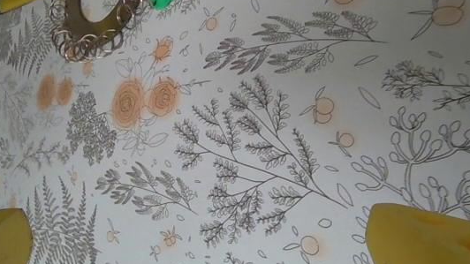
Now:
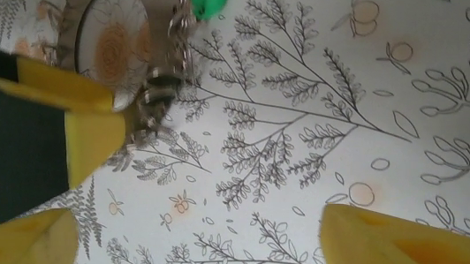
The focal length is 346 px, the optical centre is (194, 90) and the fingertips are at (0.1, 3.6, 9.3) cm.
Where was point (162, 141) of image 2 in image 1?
[160, 183]
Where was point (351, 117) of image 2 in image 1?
[307, 184]
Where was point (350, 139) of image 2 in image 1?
[305, 200]
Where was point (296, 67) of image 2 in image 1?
[271, 139]
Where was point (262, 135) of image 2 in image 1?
[241, 189]
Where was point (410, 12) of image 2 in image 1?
[354, 112]
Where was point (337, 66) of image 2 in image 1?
[301, 143]
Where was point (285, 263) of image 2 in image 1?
out of view
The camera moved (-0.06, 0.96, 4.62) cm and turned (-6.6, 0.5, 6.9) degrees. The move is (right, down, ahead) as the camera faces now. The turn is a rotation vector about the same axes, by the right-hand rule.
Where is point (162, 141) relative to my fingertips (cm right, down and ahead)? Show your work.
In image 1: (160, 183)
Lens distortion: small
With the camera's turn undone = (160, 183) rotated by (6.6, -0.5, -6.9) degrees = (167, 145)
Disparity in x = 167 - 162 = 5 px, too small to triangulate
Depth by eye ≈ 20.2 cm
Right of the camera = (x - centre x) × depth / focal length = (162 - 194) × 20.2 / 346 = -1.9 cm
Down from the camera = (y - centre y) × depth / focal length = (141 - 90) × 20.2 / 346 = 3.0 cm
From the fingertips = (right, down, depth) - fingertips = (-1.9, 3.0, 20.2) - (0.1, 3.6, 9.3) = (-2.0, -0.6, 10.9) cm
Between the fingers? no
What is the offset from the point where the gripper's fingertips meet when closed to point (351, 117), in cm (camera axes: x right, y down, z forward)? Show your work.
In image 1: (307, 184)
Lens distortion: small
With the camera's turn undone = (307, 184) rotated by (6.6, -0.5, -6.9) degrees = (309, 129)
Disparity in x = 309 - 351 = -42 px
Pixels from centre = 309 - 194 = 115 px
Depth = (focal length × move right - pixels from centre × move ahead) / disparity = (346 × (-0.06) - 115 × 4.62) / (-42) = (-20.76 - 531.3) / (-42) = -552.06 / (-42) = 13.1 cm
Right of the camera = (x - centre x) × depth / focal length = (351 - 194) × 13.1 / 346 = 5.9 cm
Down from the camera = (y - centre y) × depth / focal length = (117 - 90) × 13.1 / 346 = 1.0 cm
From the fingertips = (right, down, depth) - fingertips = (5.9, 1.0, 13.1) - (0.1, 3.6, 9.3) = (5.8, -2.6, 3.8) cm
Between the fingers? no
